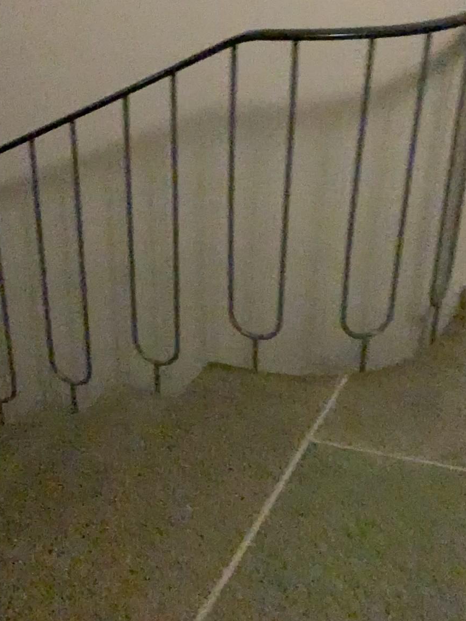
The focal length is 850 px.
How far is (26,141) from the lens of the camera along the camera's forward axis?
2454mm

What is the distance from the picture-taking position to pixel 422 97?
223cm

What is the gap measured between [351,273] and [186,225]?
1.68ft

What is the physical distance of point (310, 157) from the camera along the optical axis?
94.2 inches

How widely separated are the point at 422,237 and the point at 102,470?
1.07 metres

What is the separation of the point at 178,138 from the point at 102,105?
0.77ft

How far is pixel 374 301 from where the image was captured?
244 centimetres

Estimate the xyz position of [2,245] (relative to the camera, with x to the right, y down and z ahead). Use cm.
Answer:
(-78, -22, 291)

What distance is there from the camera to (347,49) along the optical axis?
2.24 m

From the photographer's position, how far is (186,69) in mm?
2304

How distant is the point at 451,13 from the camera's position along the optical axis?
6.85 feet

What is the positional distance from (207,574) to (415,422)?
0.68 m

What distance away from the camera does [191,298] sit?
2598 millimetres

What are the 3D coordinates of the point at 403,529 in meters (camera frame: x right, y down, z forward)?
(0.36, 0.46, 1.82)

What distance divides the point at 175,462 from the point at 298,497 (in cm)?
31

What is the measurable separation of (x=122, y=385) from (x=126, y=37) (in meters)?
1.08

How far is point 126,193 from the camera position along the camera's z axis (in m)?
2.38

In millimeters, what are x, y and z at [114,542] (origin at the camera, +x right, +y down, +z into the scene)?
(-241, 471, 1797)
